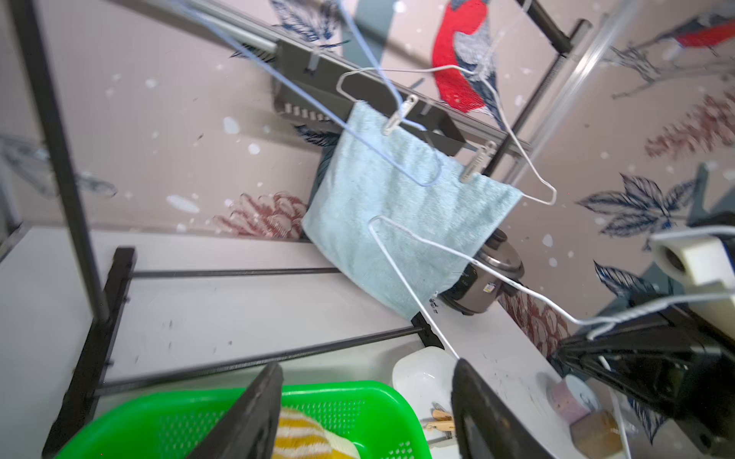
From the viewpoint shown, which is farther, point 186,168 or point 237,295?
point 186,168

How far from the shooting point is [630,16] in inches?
25.98

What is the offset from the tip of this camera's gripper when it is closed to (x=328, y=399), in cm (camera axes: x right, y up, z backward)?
(-5.0, -16.8, -24.8)

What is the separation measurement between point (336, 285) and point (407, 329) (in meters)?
0.19

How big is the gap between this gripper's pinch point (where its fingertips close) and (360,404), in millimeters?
333

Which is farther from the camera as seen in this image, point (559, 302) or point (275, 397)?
point (559, 302)

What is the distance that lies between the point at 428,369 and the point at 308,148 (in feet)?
1.74

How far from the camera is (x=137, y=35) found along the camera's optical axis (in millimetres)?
410

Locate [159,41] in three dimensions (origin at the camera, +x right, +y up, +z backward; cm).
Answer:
(-33.9, 28.2, -42.3)

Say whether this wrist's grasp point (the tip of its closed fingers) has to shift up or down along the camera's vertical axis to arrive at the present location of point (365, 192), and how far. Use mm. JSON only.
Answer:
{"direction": "up", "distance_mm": 106}

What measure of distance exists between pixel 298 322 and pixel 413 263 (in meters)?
0.25

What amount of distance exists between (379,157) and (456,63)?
376 millimetres

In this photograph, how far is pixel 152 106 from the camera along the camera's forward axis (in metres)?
0.47

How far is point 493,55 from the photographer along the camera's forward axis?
65.2 cm

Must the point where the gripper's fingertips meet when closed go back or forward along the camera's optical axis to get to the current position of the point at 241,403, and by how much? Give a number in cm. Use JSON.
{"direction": "back", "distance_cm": 2.2}

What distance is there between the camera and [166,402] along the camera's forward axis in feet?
0.89

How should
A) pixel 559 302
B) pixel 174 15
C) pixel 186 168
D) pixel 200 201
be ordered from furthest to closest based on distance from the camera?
pixel 559 302
pixel 200 201
pixel 186 168
pixel 174 15

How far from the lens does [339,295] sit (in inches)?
24.02

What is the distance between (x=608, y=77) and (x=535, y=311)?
2.106 feet

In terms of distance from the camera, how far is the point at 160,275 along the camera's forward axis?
1.561 feet

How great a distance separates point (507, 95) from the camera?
732 mm

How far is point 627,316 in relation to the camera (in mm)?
217

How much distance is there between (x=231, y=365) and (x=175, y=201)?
36.8 centimetres

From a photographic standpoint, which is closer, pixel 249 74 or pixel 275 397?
pixel 275 397

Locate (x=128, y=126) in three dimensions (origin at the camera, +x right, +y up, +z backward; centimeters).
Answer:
(-43.3, 16.8, -47.1)

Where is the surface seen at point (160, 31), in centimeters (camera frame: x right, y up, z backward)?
(-33.2, 29.2, -41.7)

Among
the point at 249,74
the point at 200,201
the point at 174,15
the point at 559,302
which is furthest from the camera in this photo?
the point at 559,302
